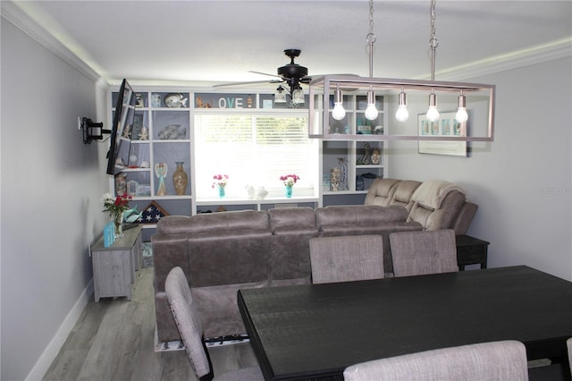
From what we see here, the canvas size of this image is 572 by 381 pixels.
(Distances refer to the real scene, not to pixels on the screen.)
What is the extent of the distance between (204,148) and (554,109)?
4576mm

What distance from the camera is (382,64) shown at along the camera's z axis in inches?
193

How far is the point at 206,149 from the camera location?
22.3 feet

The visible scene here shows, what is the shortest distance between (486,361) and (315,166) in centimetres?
585

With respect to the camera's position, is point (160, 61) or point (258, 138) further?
point (258, 138)

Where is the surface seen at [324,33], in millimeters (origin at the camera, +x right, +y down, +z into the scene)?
(305, -1230, 3523)

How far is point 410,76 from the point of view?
5.74 m

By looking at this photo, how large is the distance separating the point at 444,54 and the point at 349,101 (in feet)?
8.72

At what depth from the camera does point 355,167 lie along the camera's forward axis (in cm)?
709

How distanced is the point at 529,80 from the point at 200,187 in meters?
4.56

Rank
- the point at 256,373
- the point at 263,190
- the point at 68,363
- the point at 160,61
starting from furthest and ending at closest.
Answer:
1. the point at 263,190
2. the point at 160,61
3. the point at 68,363
4. the point at 256,373

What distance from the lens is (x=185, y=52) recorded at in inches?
166

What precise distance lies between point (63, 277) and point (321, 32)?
2868mm

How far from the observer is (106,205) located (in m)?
4.83

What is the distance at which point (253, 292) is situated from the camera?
2.51 m

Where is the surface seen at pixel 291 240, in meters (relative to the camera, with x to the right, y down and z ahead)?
(0.05, 0.39, 3.52)

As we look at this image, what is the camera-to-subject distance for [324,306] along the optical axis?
2.28m

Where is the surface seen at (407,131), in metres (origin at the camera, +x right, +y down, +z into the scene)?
(1.78, -0.87, 6.60)

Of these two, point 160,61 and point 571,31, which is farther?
point 160,61

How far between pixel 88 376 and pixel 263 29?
2.75 m

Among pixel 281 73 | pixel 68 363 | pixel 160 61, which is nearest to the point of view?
pixel 68 363

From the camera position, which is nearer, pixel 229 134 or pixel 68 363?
pixel 68 363

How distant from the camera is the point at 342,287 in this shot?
2.57 meters
